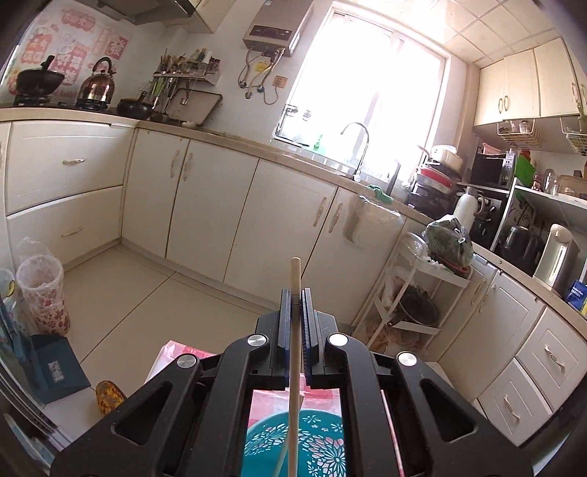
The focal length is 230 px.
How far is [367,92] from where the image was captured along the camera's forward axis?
1.329 meters

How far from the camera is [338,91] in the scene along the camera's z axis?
1341 mm

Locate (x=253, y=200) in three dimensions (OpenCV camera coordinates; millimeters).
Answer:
(-173, -170, 1003)

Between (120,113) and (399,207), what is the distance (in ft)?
5.370

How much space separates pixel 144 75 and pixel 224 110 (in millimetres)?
790

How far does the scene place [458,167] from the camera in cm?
113.5

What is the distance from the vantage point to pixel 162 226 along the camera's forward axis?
1071 millimetres

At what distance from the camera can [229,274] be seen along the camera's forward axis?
1129 millimetres

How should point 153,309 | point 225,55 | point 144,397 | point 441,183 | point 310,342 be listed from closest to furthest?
1. point 144,397
2. point 310,342
3. point 153,309
4. point 441,183
5. point 225,55

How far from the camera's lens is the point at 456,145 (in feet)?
4.127

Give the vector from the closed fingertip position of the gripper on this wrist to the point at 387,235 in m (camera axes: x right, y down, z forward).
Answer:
(0.401, -0.049, 0.755)

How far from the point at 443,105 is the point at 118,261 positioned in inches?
96.82

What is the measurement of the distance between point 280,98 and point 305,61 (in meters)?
0.352

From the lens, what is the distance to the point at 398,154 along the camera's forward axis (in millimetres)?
1439

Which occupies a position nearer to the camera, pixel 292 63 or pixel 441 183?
pixel 441 183

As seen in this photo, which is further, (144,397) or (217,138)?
(217,138)

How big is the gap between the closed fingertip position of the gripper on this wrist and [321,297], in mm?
1043

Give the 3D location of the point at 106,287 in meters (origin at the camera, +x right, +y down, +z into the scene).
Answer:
(-0.906, 0.239, 0.805)

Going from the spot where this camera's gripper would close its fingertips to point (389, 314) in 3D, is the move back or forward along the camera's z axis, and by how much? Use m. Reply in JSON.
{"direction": "forward", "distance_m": 0.726}

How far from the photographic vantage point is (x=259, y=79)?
1.273m

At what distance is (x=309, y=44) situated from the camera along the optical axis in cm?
117.7

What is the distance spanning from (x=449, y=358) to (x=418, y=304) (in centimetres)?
32.9

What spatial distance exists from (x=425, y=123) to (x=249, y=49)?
142.7 cm

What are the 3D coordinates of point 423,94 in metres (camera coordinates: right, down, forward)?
(1.031, -1.128, 1.286)

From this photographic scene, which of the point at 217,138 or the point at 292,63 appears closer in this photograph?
the point at 217,138

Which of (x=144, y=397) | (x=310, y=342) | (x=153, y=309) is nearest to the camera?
(x=144, y=397)

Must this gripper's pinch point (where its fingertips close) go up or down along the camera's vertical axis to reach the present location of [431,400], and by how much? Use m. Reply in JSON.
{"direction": "down", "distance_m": 0.017}
